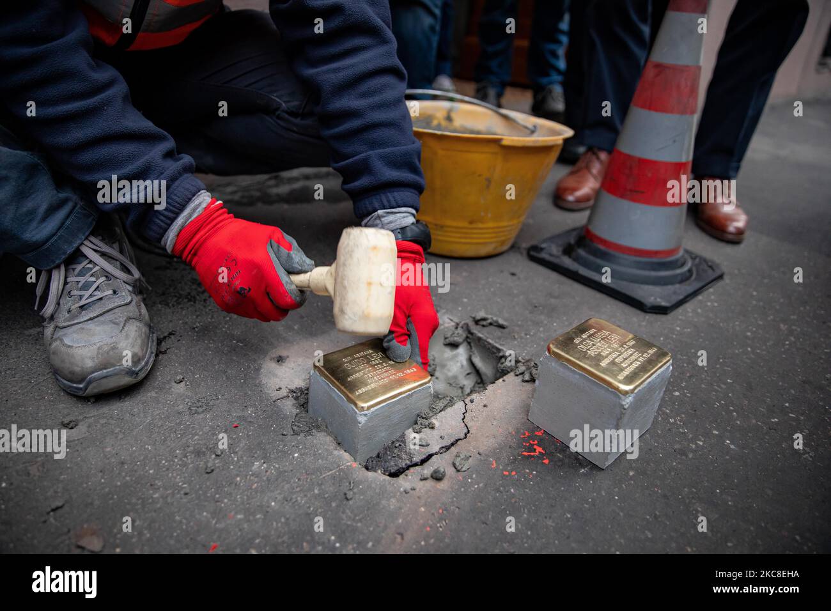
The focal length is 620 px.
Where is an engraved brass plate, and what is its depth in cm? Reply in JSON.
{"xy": [609, 355], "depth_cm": 65.0}
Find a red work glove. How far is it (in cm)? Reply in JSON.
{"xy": [243, 263], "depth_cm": 65.4}
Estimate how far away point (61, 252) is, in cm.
72.3
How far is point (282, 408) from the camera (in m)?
0.703
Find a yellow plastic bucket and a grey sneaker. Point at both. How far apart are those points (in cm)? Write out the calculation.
Yellow plastic bucket: at (479, 173), depth: about 95.0 cm
Grey sneaker: at (96, 316), depth: about 70.6 cm
Offset in the image plane: about 51.3 cm
Depth offset = 95.0 - 70.6 = 24.4 cm
Distance = sqrt(offset in the image plane^2 + depth offset^2) = sqrt(51.3^2 + 24.4^2) = 56.8 cm
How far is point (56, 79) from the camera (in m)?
0.630
